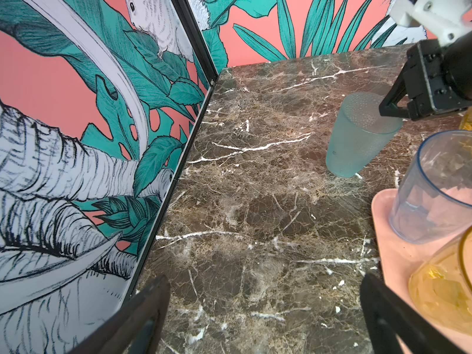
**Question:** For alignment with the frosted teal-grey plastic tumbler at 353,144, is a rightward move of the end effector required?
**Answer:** yes

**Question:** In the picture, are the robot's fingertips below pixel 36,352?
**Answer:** no

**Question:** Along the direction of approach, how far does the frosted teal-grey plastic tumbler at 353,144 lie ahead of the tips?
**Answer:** 19.7 centimetres

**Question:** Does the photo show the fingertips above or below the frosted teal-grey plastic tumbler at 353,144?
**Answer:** below

